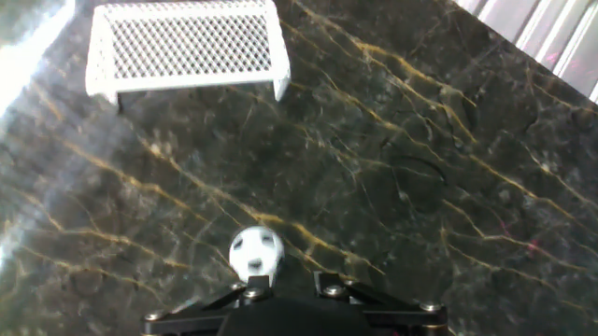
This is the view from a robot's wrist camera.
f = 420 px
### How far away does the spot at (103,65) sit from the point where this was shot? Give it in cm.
Close to 24.6 cm.

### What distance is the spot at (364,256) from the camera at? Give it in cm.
30.5 cm.

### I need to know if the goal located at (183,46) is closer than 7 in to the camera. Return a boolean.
False

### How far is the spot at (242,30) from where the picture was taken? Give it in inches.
Roughly 11.8 in from the viewpoint.

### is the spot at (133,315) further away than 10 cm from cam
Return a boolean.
True

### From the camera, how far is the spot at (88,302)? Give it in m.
It's 0.273 m away.

